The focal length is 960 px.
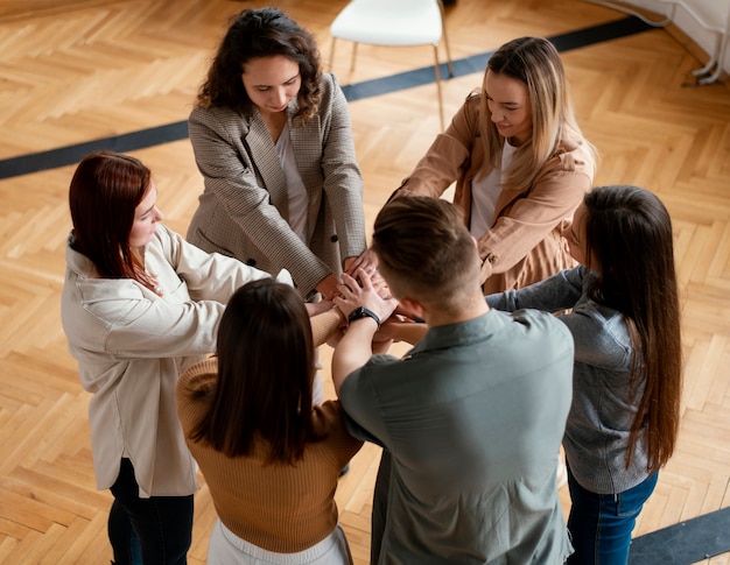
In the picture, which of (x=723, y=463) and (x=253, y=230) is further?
(x=723, y=463)

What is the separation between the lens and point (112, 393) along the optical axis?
2.17 metres

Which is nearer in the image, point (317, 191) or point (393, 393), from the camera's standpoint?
point (393, 393)

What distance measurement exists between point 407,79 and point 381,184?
0.95 metres

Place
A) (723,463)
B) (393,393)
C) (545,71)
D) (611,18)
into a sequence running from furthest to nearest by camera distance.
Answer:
(611,18) → (723,463) → (545,71) → (393,393)

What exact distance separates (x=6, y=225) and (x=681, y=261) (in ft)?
9.48

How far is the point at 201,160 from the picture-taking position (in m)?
2.54

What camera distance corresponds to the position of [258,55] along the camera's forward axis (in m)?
2.36

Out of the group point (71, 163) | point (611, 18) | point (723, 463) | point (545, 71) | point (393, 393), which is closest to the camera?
point (393, 393)

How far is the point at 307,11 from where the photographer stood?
571cm

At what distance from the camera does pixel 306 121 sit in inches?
101

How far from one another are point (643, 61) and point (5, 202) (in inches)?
130

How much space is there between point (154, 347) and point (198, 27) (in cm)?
388

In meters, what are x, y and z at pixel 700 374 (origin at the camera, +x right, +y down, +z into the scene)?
(1.20, 0.33, 3.46)

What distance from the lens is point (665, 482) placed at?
3.11m

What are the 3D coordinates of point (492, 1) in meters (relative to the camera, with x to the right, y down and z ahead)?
(0.76, -1.67, 5.72)

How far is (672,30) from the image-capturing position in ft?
17.6

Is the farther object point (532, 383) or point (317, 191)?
point (317, 191)

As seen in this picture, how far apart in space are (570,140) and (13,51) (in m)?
3.96

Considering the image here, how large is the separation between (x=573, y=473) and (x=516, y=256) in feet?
1.85

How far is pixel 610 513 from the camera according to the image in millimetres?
2193

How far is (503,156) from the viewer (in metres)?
2.51

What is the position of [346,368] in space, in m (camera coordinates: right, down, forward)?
(-0.03, 0.17, 1.85)
